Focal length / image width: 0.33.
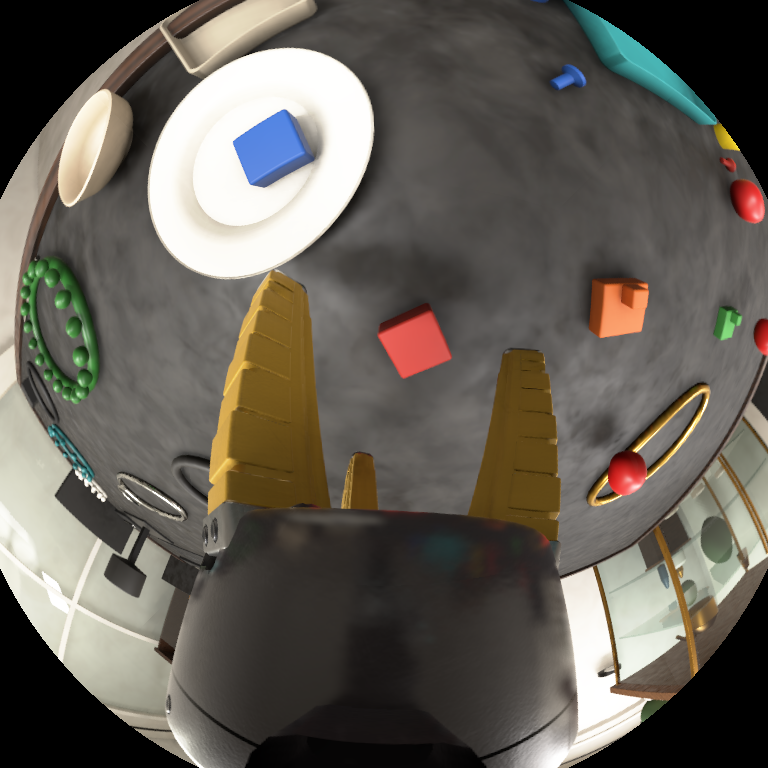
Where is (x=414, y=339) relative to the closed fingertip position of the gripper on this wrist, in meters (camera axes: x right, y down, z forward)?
(0.014, -0.023, 0.007)

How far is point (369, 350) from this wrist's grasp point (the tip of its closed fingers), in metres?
0.04

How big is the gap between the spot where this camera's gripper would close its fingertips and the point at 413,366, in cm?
2.4

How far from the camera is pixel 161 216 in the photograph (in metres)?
0.10

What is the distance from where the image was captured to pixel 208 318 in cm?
15.7

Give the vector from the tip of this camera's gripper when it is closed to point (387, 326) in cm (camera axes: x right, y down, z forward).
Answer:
(-0.1, -3.1, 0.9)

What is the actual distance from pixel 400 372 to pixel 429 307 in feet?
0.14

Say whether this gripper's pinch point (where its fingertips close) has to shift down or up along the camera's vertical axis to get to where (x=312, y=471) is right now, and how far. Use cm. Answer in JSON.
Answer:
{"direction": "down", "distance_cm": 2.2}

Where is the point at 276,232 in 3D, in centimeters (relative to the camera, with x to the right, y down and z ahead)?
(-5.7, -8.0, 11.1)

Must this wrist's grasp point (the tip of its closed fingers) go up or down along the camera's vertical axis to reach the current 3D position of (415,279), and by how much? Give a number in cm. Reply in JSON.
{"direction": "up", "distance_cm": 5.9}

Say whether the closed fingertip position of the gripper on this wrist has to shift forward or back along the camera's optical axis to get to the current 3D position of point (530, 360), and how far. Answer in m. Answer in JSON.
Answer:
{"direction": "back", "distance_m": 0.031}

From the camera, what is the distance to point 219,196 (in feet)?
0.34

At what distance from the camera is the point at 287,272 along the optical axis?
140 mm

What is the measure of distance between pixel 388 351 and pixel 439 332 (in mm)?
31

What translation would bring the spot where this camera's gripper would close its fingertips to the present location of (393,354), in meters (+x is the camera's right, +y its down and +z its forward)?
(0.002, -0.015, 0.013)

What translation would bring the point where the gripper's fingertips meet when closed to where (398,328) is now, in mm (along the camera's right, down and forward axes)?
(5, -28, 4)

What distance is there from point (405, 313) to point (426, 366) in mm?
34

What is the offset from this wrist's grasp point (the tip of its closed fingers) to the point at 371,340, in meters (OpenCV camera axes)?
(-0.012, -0.026, 0.028)

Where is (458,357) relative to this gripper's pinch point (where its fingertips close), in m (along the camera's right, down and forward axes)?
(0.047, -0.016, 0.032)

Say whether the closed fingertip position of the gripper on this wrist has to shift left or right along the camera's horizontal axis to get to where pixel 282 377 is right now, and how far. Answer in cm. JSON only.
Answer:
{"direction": "left", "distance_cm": 3.0}
